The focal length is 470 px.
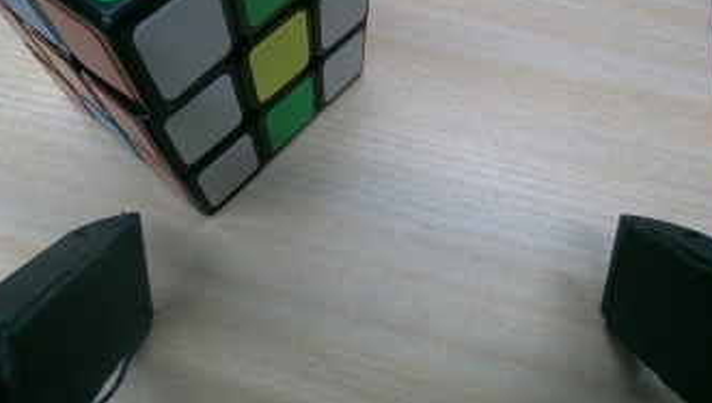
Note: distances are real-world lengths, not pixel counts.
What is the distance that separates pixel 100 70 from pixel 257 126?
35 mm

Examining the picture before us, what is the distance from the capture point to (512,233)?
10.5cm

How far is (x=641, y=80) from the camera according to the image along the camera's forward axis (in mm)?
126

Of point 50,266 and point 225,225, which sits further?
point 225,225

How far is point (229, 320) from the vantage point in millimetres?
94

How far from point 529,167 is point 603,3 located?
0.063m

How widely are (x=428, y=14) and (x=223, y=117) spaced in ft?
0.253

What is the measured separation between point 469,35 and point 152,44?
0.095 metres

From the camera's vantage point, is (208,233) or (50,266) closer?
(50,266)

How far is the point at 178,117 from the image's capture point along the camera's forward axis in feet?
0.243

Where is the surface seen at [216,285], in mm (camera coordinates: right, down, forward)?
(-29, 18, 97)

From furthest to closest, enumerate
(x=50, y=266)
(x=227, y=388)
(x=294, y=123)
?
(x=294, y=123), (x=227, y=388), (x=50, y=266)

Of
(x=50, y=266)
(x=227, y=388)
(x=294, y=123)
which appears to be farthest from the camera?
(x=294, y=123)

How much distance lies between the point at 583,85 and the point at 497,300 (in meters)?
0.065

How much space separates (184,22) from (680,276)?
0.260 feet

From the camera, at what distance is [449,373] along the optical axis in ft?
0.302

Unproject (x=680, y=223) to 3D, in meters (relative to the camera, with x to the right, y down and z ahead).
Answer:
(0.073, 0.005, 0.108)

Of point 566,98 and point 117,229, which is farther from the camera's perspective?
point 566,98

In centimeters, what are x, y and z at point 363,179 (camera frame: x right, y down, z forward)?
(0.2, -0.5, 11.0)

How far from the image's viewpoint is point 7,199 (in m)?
0.104

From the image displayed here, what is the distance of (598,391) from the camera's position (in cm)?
9.2

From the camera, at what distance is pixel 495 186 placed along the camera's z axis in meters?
0.110

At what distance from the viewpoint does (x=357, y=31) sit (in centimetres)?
10.7
